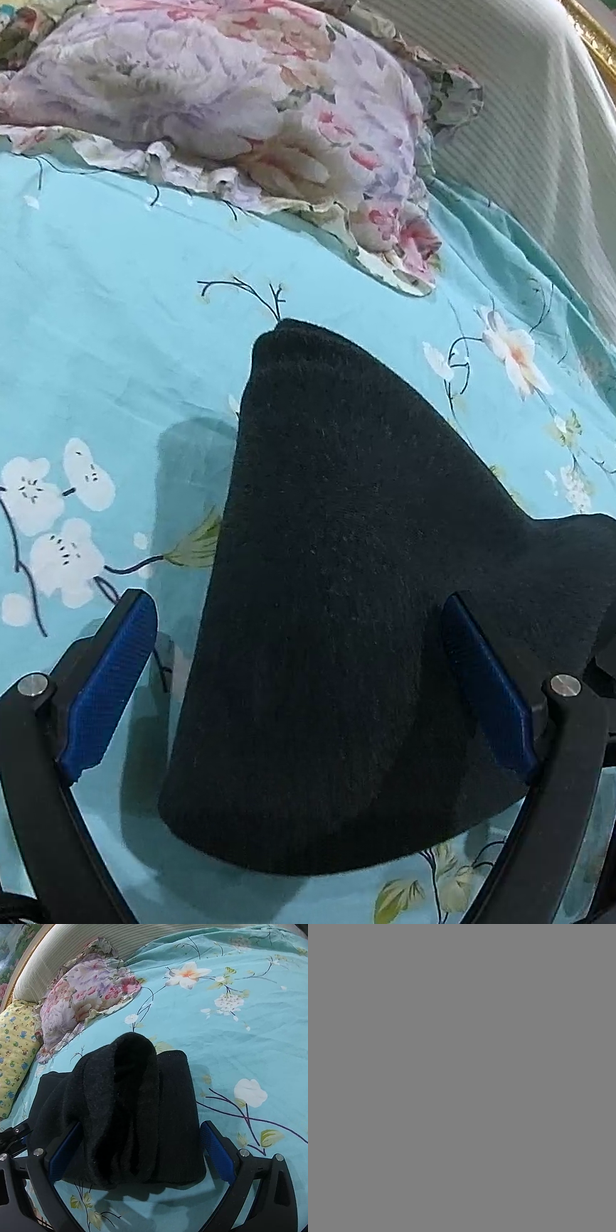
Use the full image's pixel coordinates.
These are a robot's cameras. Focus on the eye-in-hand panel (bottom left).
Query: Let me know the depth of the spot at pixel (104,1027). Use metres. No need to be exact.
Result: It's 0.31 m away.
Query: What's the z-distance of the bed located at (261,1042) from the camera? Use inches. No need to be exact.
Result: Around 5 in.
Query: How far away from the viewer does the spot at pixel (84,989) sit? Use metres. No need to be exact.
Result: 0.34 m from the camera.
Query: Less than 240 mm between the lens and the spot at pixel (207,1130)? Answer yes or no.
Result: yes
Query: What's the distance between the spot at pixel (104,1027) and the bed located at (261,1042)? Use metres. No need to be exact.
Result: Around 0.31 m.
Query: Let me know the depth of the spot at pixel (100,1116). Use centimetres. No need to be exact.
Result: I'd estimate 9 cm.
